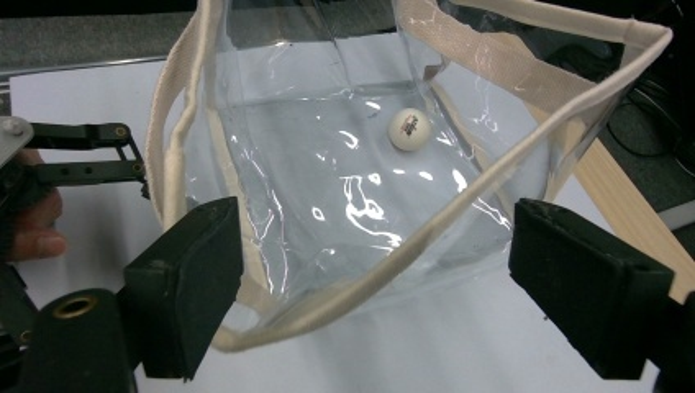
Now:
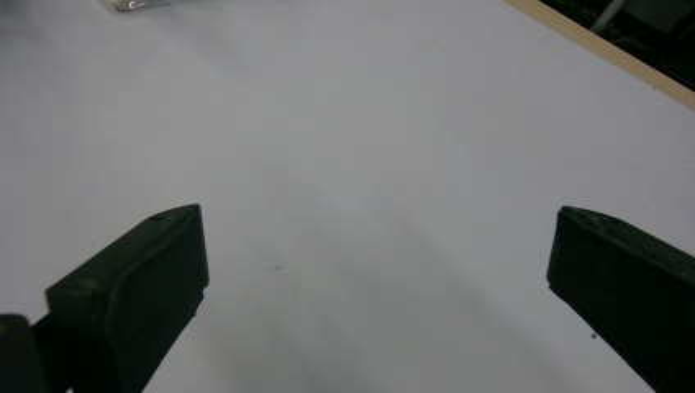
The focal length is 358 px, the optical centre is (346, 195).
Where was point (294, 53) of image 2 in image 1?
out of view
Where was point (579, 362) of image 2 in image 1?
out of view
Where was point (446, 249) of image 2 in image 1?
out of view
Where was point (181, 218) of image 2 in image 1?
on the gripper
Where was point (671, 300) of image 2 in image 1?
on the gripper
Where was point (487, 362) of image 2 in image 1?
out of view
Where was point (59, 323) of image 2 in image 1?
on the gripper
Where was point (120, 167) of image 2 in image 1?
out of view
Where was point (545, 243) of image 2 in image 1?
out of view
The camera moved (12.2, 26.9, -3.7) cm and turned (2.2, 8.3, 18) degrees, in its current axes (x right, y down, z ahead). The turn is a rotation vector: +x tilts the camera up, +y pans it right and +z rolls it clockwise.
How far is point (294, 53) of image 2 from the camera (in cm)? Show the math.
Match in image 1: out of view, so can't triangulate
Depth ≈ 29.2 cm
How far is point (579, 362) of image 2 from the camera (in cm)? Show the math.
Match in image 1: out of view, so can't triangulate
Depth ≈ 19.1 cm
